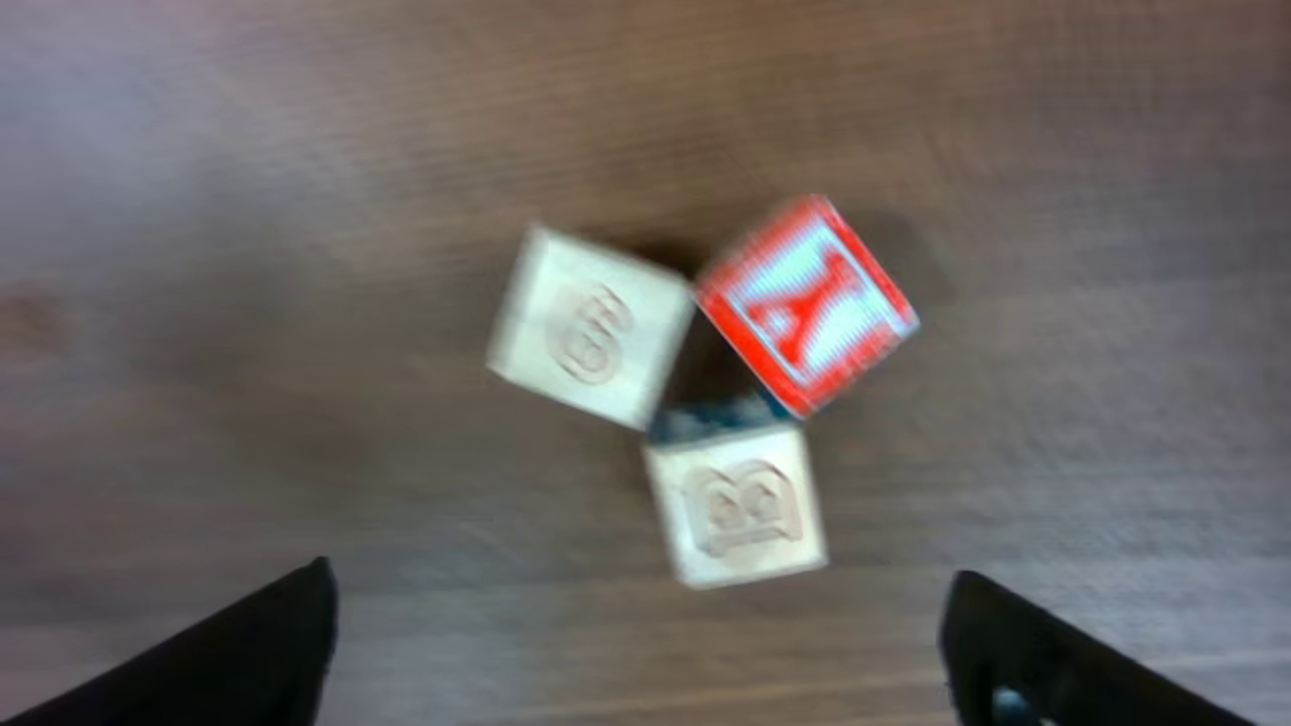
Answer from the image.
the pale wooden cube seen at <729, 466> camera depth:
12.7 cm
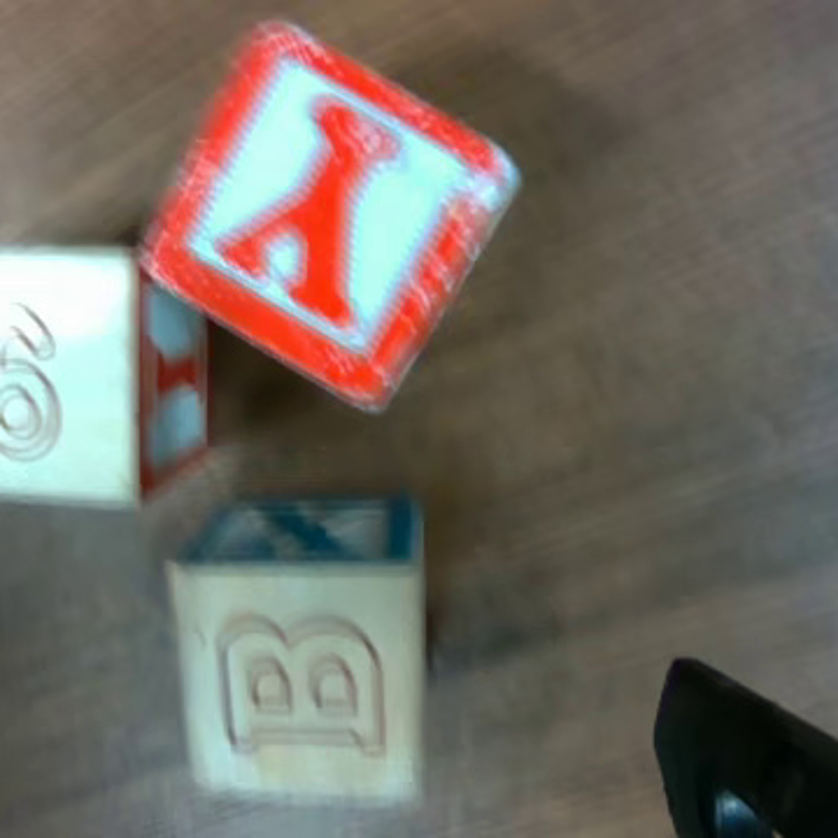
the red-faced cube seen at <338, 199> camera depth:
7.9 cm
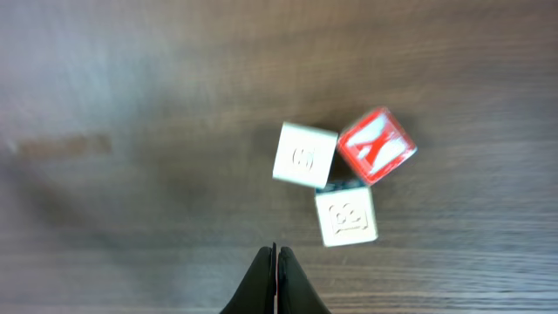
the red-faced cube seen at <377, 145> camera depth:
15.1 cm
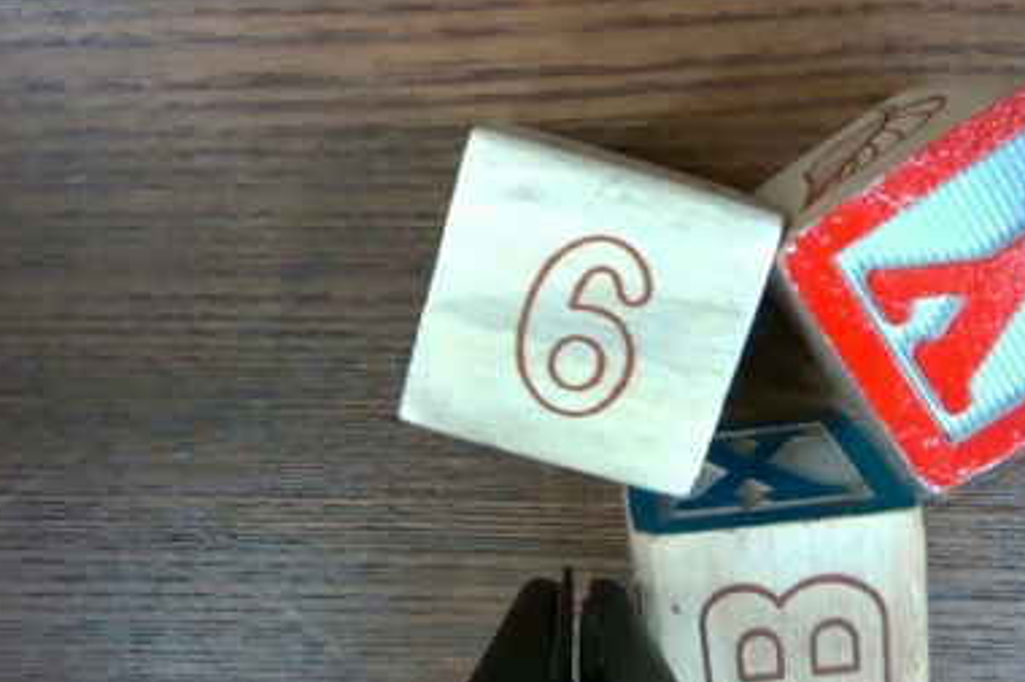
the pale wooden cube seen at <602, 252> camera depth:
8.1 cm
